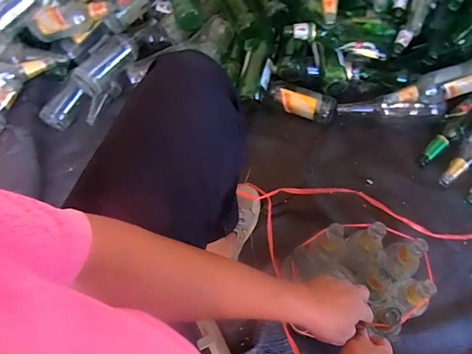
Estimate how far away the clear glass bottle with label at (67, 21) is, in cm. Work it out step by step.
Opposite edges: (27, 27), (109, 10)
Real span ≈ 19.7 cm
Span in pixels = √((109 - 27)² + (27 - 10)²) = 84 px
Focal length ≈ 380 px
Distance from the camera = focal length · real span / span in pixels = 380 · 19.7 / 84 = 89.1 cm
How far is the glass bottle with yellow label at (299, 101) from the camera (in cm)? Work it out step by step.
Opposite edges: (271, 92), (335, 112)
Real span ≈ 17.0 cm
Span in pixels = √((335 - 271)² + (112 - 92)²) = 67 px
Distance from the camera = focal length · real span / span in pixels = 380 · 17.0 / 67 = 96.4 cm
